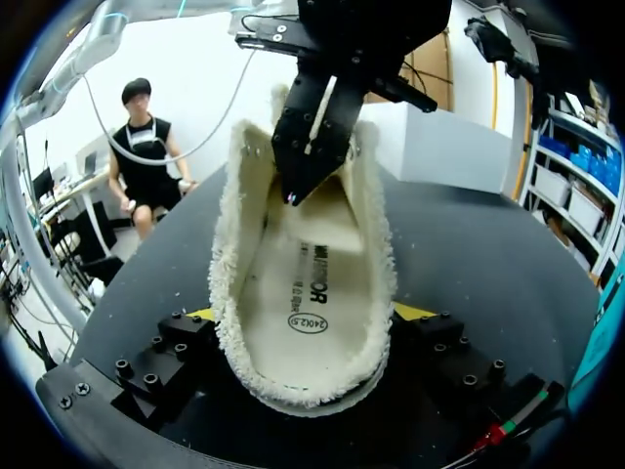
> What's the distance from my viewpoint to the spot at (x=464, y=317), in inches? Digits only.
4.2
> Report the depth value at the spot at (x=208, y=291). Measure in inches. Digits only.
5.1
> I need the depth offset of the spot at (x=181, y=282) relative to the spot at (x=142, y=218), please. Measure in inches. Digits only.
-28.2
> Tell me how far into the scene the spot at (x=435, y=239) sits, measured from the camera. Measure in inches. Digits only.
7.3
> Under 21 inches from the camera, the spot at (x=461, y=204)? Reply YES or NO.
YES
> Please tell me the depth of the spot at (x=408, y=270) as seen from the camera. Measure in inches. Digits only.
5.9
